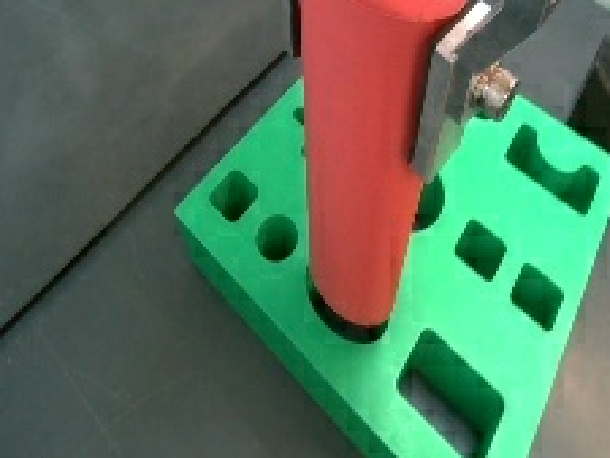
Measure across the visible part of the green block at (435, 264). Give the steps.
Real size ≈ 24.1 cm
Opposite edges: (310, 390), (569, 131)
Apparent size = √((569 − 310)² + (390 − 131)²) = 366 px
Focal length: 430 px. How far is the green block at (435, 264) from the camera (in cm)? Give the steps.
Depth = focal length × real size ÷ apparent size = 430 × 24.1 ÷ 366 = 28.3 cm
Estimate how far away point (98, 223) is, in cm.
32.3
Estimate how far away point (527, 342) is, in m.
0.247
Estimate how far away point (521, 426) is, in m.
0.225
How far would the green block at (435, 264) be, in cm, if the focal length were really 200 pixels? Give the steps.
Depth = focal length × real size ÷ apparent size = 200 × 24.1 ÷ 366 = 13.2 cm
